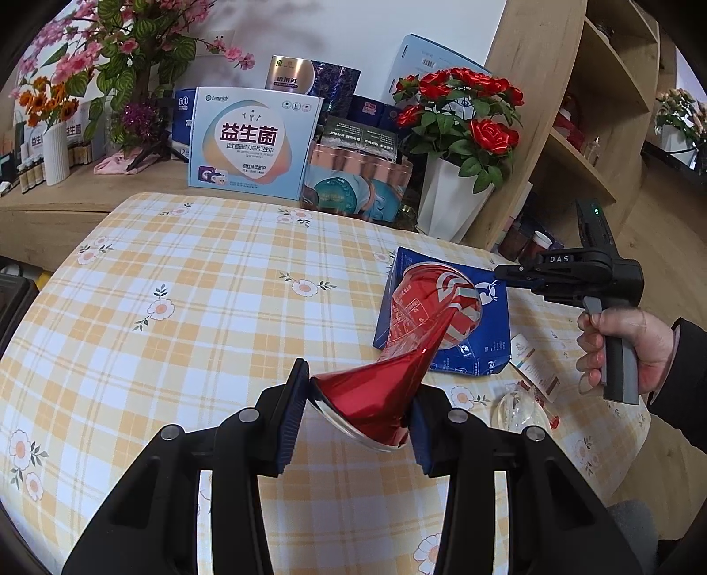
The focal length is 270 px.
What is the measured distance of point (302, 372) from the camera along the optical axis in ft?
0.356

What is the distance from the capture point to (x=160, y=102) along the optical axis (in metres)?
0.472

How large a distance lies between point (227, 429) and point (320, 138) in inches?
24.54

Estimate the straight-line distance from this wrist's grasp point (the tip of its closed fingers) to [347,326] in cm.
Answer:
16.2

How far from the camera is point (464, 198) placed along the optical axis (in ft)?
1.719

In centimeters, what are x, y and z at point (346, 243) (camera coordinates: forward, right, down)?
(42.8, -0.8, -8.1)

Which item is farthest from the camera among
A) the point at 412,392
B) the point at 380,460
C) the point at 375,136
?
the point at 375,136

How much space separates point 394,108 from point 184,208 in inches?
22.13

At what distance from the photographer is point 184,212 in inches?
14.64

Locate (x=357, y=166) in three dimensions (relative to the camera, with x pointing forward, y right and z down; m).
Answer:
(0.462, 0.010, -0.235)

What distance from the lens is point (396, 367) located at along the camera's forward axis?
98 millimetres

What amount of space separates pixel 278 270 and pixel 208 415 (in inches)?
7.93

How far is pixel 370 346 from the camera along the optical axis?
11.01 inches

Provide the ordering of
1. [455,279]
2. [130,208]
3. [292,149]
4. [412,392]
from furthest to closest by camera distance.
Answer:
[292,149]
[130,208]
[455,279]
[412,392]

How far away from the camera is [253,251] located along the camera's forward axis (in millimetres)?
345

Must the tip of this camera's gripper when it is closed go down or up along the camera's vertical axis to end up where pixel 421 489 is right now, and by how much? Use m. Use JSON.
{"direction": "down", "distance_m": 0.124}

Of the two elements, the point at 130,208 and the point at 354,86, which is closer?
the point at 130,208

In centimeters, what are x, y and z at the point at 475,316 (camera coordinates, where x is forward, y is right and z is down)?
(13.5, 6.6, 1.2)

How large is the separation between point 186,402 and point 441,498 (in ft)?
0.732

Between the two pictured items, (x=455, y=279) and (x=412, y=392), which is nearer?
(x=412, y=392)

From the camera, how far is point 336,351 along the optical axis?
0.263m

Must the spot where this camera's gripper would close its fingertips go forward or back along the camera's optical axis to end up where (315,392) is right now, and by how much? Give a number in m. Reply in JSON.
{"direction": "back", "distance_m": 0.029}

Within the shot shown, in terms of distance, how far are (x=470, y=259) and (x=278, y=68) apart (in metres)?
0.617

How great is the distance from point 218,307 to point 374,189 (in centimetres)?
36.5

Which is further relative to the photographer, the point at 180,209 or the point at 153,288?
the point at 180,209

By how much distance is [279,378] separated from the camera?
8.74 inches

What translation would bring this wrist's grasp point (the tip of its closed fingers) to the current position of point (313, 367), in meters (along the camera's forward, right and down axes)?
(0.111, -0.035, 0.032)
